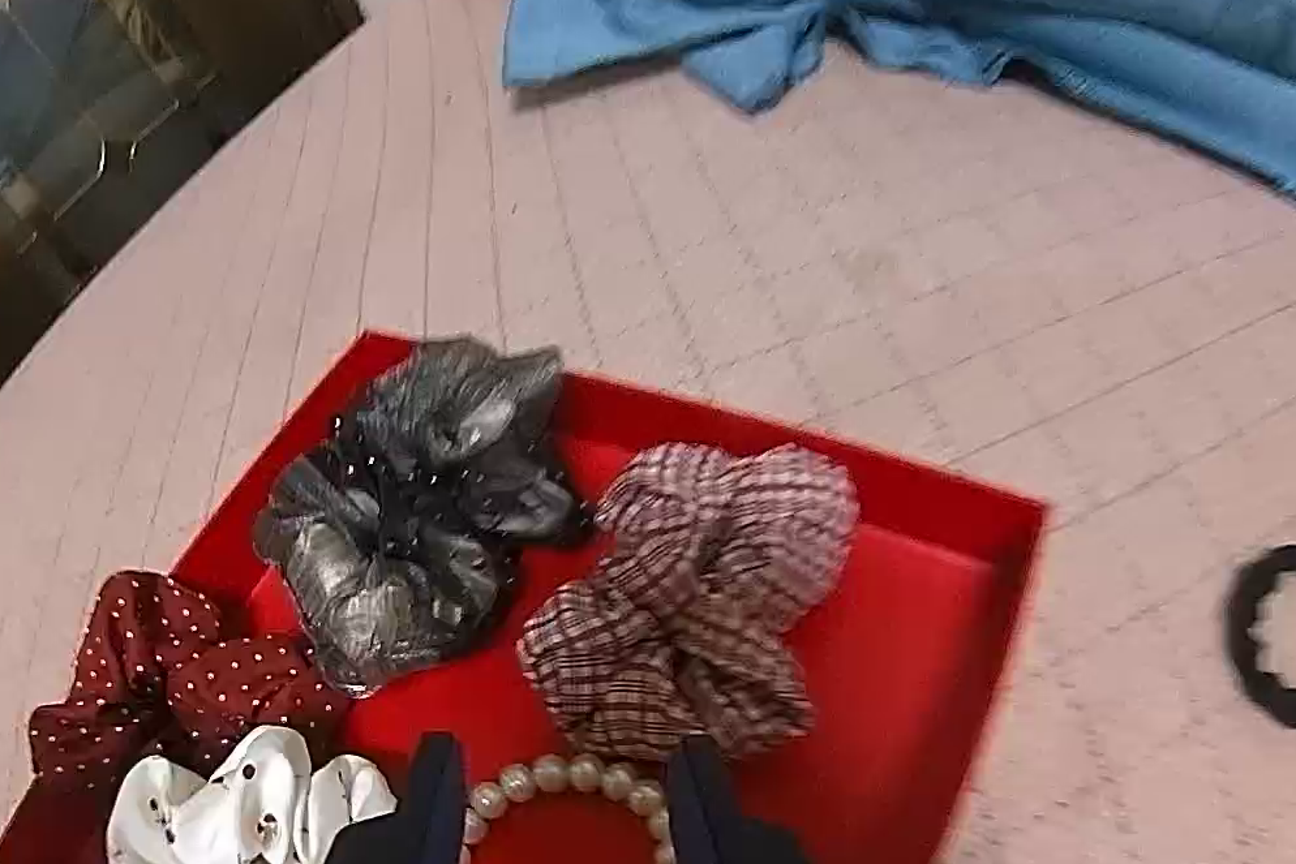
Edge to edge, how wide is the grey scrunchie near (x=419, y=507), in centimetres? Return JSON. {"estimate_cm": 9.7}
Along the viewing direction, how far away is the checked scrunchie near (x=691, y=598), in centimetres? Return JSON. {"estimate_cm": 19.0}
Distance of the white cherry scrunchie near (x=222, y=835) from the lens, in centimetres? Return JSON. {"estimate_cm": 16.8}
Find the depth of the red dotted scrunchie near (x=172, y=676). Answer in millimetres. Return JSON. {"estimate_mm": 211}
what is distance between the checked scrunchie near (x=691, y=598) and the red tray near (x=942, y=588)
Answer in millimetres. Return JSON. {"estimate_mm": 72}
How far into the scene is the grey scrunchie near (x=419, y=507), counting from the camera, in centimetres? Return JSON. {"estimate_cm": 21.9}
